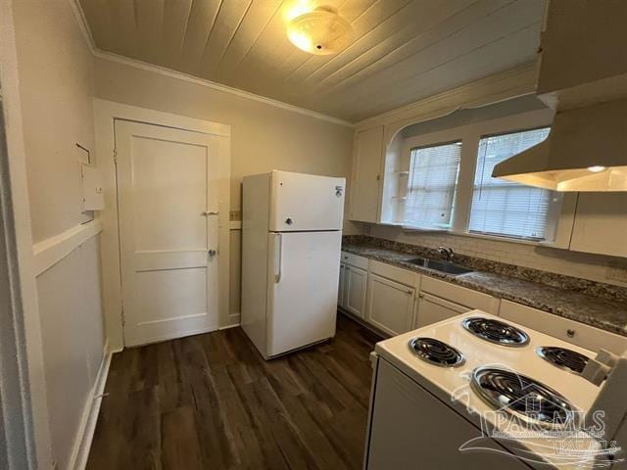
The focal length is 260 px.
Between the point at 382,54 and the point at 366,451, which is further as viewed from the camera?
the point at 382,54

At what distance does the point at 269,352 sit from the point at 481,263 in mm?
2123

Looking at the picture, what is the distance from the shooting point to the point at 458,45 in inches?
67.6

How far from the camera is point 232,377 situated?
2055 millimetres

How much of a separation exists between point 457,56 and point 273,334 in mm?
2566

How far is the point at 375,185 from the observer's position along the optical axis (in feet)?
10.6

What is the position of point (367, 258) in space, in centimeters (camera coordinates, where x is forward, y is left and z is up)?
(286, -60, -25)

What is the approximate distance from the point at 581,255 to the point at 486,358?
65.7 inches

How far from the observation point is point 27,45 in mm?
934

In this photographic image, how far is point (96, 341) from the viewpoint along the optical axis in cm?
183

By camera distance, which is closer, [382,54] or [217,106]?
[382,54]

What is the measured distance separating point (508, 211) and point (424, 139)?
1.19 meters

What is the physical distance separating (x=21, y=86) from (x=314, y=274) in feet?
6.69

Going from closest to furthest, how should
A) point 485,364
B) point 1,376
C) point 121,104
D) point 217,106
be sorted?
point 1,376 < point 485,364 < point 121,104 < point 217,106

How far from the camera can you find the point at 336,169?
345 cm

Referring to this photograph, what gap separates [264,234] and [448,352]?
1658mm

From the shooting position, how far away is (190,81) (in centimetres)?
238

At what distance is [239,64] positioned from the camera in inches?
82.7

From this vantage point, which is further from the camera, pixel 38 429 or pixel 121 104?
pixel 121 104

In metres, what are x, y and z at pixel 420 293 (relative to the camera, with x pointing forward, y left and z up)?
(2.32, -0.96, -0.52)

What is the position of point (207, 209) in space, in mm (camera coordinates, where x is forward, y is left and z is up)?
(2559, 1051, 257)

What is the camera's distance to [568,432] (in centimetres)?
65

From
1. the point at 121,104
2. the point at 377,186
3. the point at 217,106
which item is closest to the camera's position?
the point at 121,104
